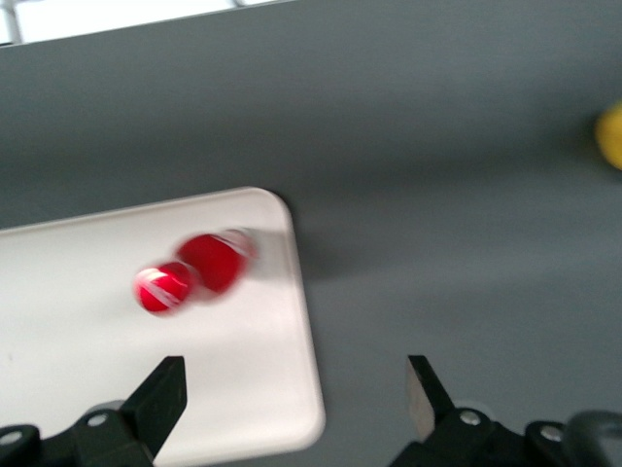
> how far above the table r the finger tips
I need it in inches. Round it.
9 inches
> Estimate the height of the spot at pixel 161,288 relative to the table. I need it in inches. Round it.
5 inches
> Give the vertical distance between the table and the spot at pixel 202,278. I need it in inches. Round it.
5 inches
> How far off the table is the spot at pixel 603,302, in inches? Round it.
0 inches
